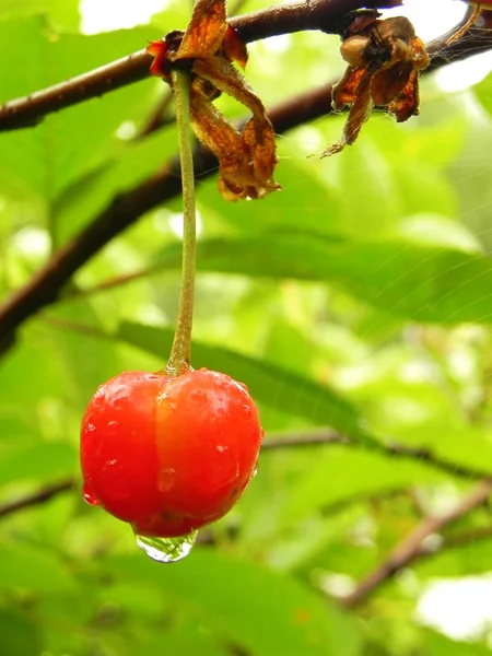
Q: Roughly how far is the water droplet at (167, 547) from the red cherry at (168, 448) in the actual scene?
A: 1.1 in
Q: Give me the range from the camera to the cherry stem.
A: 4.6 in
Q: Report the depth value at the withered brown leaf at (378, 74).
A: 4.4 in
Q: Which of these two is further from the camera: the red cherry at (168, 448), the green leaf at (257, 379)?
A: the green leaf
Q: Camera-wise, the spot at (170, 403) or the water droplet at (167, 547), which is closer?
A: the spot at (170, 403)
